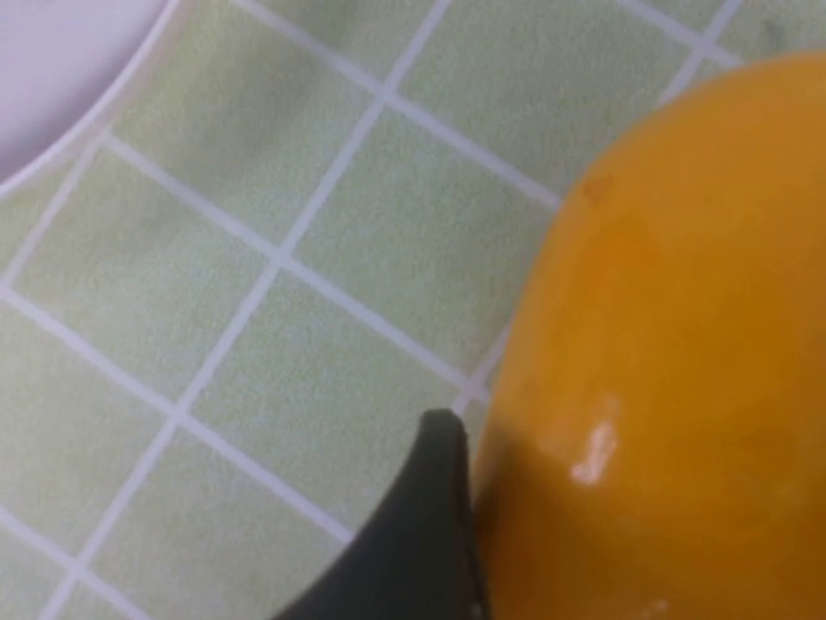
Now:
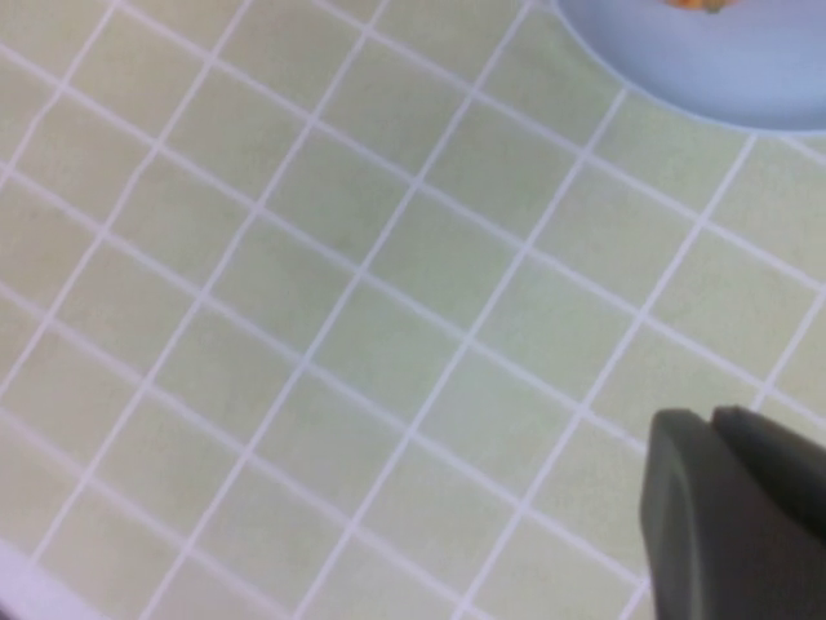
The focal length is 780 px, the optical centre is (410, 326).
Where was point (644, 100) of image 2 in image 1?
out of view
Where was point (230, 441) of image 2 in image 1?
out of view
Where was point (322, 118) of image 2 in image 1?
out of view
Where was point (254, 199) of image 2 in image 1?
out of view
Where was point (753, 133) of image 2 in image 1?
out of view
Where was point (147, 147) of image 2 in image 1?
out of view
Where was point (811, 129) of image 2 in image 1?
out of view
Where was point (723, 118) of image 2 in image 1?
out of view
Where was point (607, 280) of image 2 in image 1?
out of view
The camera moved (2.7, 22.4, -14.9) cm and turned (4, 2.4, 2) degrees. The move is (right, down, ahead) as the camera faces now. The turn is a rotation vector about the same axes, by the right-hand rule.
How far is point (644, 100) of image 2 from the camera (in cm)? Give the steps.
Same point in image 1: out of view, so can't triangulate
Estimated depth ≈ 28.5 cm
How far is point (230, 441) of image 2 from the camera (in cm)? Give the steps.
Same point in image 1: out of view, so can't triangulate
Estimated depth ≈ 30.0 cm
